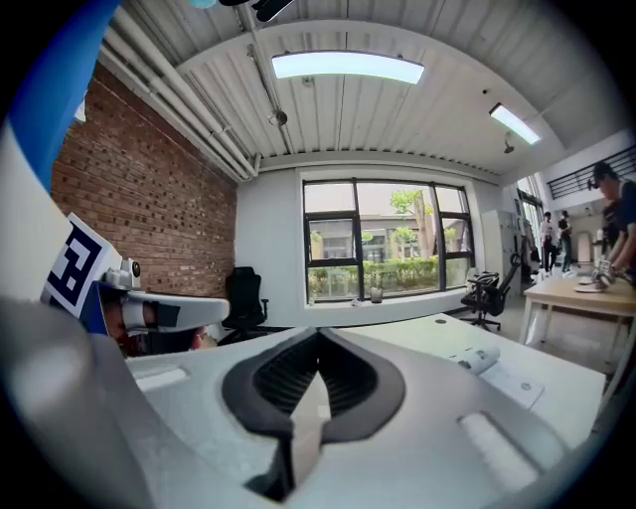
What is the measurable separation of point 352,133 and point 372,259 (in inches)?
77.90

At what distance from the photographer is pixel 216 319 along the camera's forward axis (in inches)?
5.07

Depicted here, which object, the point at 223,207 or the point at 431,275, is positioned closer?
the point at 223,207

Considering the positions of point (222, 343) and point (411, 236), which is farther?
point (411, 236)

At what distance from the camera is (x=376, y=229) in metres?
2.471

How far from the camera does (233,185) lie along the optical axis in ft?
7.056

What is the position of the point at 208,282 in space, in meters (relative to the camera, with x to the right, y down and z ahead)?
(-1.391, 0.362, 1.603)

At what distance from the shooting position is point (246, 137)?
1.700 meters

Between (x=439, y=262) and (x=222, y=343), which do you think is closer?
(x=222, y=343)

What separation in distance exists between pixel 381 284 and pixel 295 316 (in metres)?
1.514

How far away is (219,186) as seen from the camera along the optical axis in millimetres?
1805

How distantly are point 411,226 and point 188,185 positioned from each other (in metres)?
3.365

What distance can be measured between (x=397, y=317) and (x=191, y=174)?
3.442 m

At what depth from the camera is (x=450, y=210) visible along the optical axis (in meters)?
2.413

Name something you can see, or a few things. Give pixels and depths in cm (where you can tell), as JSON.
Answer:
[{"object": "book", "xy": [487, 362]}, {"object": "table", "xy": [416, 334], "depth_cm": 51.5}]

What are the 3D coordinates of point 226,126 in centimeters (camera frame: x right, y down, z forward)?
(-100.0, -136.6, 115.5)

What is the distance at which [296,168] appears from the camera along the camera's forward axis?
7.467 ft

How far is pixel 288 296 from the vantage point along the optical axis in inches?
87.27
